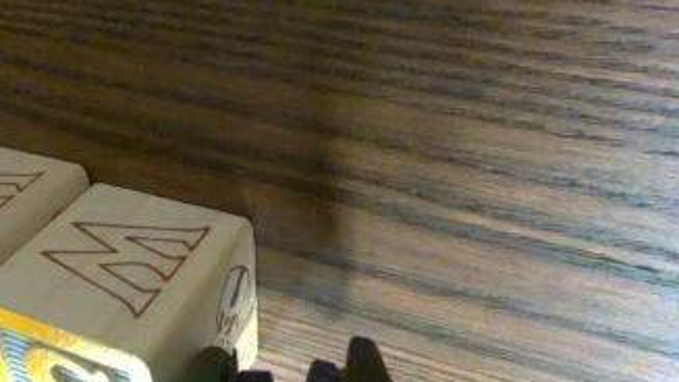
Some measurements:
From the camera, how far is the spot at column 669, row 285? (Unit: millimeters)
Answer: 88 mm
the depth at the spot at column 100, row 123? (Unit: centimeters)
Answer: 10.3 cm
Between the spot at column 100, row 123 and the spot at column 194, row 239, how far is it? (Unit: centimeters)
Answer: 2.5 cm
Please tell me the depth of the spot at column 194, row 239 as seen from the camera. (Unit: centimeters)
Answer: 9.8 cm
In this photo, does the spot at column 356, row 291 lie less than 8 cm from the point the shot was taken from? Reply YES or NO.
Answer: NO
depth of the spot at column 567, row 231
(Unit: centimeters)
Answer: 8.8 cm
